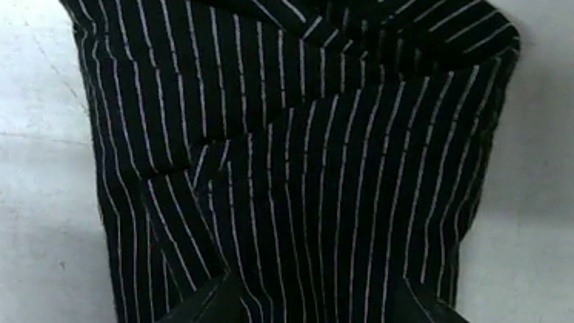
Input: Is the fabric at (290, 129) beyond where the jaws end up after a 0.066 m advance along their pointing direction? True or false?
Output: False
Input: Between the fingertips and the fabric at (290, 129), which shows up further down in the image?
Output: The fingertips
